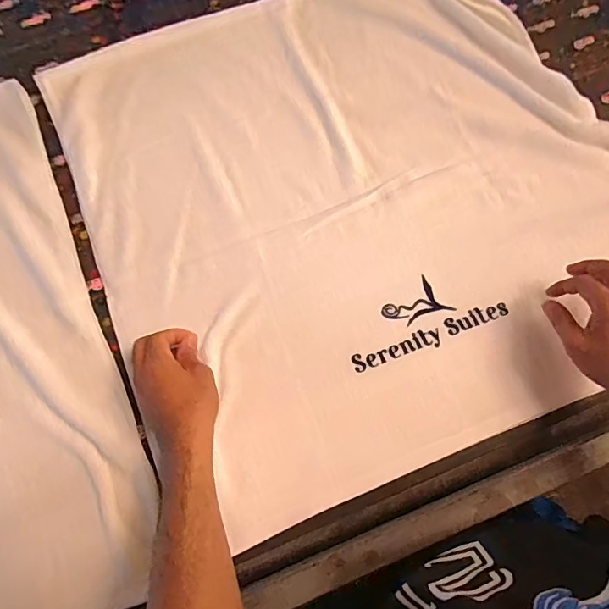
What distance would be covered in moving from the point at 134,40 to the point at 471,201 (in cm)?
56.5

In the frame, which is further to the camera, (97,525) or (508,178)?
(508,178)

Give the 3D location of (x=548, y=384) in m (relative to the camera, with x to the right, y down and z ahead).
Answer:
(0.286, 0.093, 0.511)

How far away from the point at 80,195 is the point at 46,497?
0.392 m

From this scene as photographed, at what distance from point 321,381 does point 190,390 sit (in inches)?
6.02

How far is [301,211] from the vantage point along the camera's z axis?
642 mm

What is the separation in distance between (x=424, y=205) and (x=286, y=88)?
11.04 inches

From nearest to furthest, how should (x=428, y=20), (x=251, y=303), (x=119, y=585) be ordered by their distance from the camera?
(x=119, y=585), (x=251, y=303), (x=428, y=20)

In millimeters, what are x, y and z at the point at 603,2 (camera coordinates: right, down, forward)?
(484, -478, 762)

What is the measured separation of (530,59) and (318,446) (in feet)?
2.034

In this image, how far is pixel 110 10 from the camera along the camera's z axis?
853 mm

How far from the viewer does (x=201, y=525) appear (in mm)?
418

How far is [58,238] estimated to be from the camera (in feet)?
2.202

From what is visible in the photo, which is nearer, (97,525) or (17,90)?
(97,525)

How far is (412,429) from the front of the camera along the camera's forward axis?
0.531m

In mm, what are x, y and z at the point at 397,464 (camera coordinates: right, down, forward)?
(111, 187, 520)

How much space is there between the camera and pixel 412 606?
35.4 cm

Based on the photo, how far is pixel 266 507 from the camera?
1.660 feet

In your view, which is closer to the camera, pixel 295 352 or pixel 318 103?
pixel 295 352

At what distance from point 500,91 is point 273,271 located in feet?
1.394

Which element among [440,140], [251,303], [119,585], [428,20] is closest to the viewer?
[119,585]

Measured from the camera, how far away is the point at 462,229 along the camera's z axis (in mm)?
606

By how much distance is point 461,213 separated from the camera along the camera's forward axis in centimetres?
61.4
